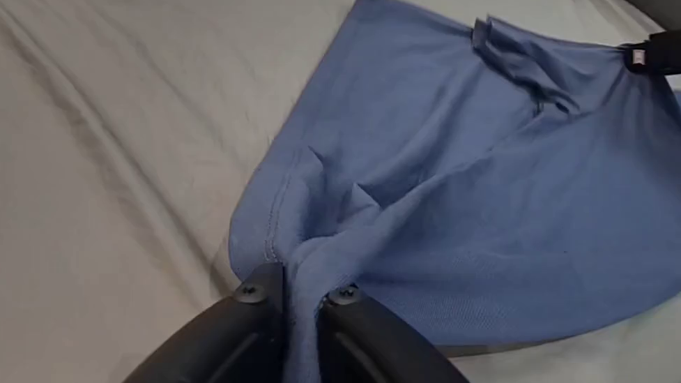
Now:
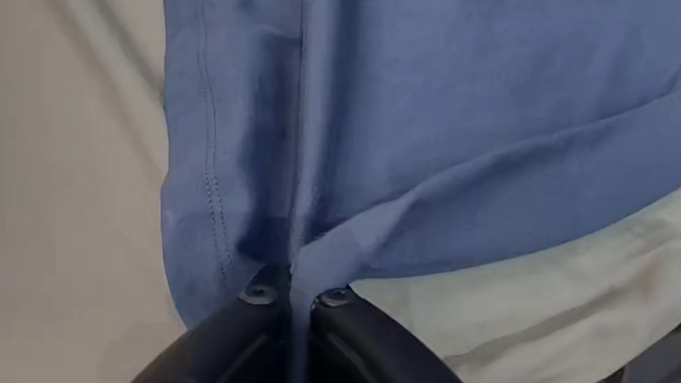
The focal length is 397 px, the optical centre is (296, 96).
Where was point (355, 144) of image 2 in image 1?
out of view
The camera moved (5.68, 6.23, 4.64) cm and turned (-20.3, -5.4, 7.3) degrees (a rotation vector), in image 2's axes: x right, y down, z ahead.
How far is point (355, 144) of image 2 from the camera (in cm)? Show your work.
Same point in image 1: out of view, so can't triangulate
Estimated depth ≈ 15.6 cm
